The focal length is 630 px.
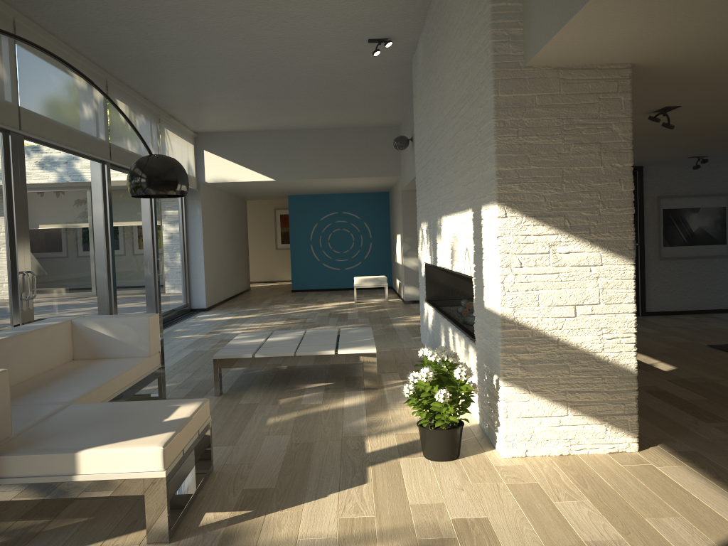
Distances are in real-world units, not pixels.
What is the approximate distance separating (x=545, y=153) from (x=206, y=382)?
3392 mm

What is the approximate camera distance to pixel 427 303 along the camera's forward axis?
6.28 m

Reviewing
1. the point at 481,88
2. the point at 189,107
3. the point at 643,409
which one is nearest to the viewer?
the point at 481,88

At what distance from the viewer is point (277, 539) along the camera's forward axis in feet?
7.88

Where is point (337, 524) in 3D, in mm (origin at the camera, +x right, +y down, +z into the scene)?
(-106, 1033, 2511)

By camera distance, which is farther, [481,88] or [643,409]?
[643,409]

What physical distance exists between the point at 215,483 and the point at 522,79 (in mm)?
2456

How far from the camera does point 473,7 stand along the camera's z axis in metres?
3.49

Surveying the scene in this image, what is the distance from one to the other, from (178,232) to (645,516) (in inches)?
356

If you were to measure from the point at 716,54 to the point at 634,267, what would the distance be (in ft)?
3.55

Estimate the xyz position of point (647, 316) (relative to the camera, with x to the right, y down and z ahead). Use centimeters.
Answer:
(368, 67, 819)

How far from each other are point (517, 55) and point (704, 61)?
937 mm

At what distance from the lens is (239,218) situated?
14363 millimetres

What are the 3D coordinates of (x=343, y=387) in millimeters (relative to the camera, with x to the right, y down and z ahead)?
(-161, 944, 4840)

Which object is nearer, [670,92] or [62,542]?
[62,542]

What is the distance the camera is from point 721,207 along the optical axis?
26.9 feet

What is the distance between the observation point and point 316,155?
1077 cm

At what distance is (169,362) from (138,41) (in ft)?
10.0

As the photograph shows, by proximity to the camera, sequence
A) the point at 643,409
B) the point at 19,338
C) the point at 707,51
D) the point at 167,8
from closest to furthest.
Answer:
the point at 707,51 < the point at 19,338 < the point at 643,409 < the point at 167,8

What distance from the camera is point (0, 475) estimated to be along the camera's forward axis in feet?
7.81

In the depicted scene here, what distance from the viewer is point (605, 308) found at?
125 inches

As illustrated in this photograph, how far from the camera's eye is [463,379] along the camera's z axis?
10.1 feet
